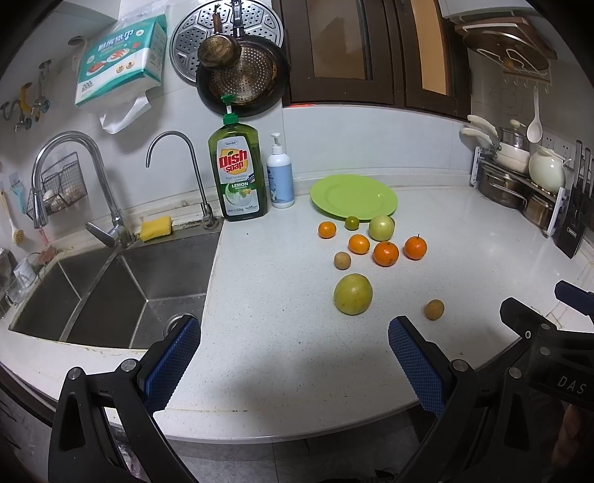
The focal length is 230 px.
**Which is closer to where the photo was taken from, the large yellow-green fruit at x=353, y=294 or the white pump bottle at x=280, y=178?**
large yellow-green fruit

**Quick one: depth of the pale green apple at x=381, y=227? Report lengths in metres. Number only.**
0.394

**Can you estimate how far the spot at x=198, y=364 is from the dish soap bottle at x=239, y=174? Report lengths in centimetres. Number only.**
37.9

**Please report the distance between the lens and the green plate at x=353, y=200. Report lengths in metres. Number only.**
0.548

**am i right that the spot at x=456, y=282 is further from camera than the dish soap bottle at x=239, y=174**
no

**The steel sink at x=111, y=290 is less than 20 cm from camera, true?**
no

